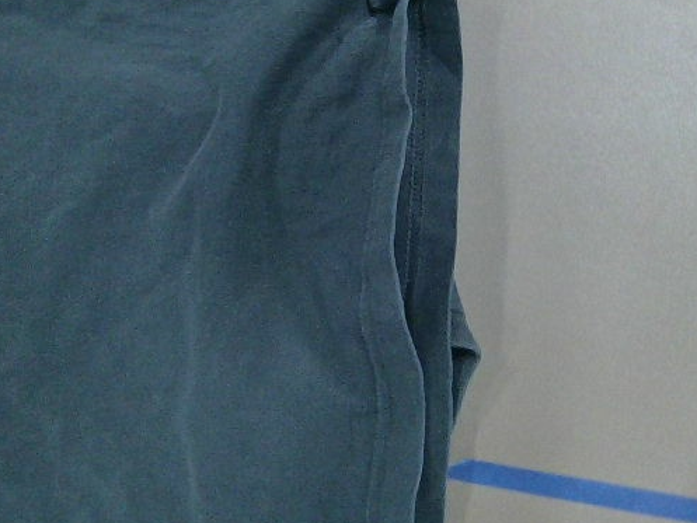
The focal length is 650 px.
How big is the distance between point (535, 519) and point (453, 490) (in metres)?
0.04

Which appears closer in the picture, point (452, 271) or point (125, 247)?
point (452, 271)

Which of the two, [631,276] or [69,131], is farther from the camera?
[69,131]

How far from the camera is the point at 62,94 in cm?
33.1

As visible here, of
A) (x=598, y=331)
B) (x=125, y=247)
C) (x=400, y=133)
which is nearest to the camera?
(x=598, y=331)

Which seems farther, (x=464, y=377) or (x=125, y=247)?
(x=125, y=247)

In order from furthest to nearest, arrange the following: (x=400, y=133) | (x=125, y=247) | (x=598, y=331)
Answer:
(x=125, y=247), (x=400, y=133), (x=598, y=331)

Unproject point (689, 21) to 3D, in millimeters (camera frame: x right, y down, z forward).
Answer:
(147, -104, 276)

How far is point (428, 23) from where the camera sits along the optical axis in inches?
11.50

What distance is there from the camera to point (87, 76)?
0.33 m

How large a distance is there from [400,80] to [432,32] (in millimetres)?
27

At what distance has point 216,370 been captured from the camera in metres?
0.28

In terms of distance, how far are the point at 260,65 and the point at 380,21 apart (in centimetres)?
5.9

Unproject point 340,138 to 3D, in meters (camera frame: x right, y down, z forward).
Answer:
(-0.004, -0.056, 0.298)

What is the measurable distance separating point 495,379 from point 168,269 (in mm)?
156

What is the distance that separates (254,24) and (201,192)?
8.6 cm

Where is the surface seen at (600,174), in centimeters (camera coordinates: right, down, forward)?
(10.8, -3.7, 27.5)

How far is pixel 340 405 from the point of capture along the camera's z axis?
27.1cm

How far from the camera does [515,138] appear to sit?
0.938 feet

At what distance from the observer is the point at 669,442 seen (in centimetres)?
25.3

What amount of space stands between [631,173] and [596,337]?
0.235ft

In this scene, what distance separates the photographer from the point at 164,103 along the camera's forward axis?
1.042 ft

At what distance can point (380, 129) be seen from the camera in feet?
0.96
